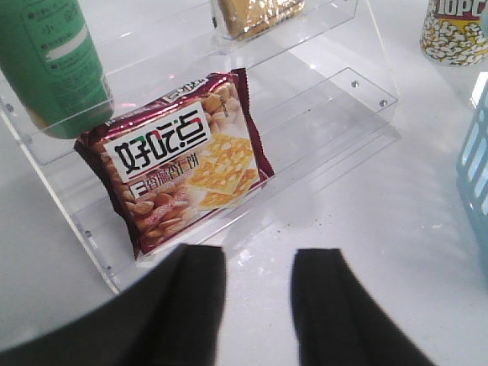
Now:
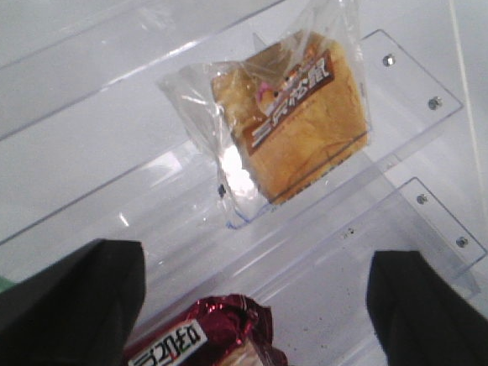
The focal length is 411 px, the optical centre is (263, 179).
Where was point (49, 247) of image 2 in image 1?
hidden
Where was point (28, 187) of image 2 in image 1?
hidden
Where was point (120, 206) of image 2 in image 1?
hidden
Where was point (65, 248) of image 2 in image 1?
hidden
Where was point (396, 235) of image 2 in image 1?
[341, 111]
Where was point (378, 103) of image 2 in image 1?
[326, 45]
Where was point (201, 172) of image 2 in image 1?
hidden
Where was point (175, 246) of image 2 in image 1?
hidden
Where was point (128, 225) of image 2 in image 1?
hidden
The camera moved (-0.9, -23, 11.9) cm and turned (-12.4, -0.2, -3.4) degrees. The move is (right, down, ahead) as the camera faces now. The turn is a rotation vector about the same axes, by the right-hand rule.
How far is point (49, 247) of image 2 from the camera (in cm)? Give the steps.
In image 1: hidden, so can't triangulate
Depth by eye ≈ 34.4 cm
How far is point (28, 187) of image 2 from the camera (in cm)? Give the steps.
In image 1: hidden, so can't triangulate
Depth by eye ≈ 36.7 cm
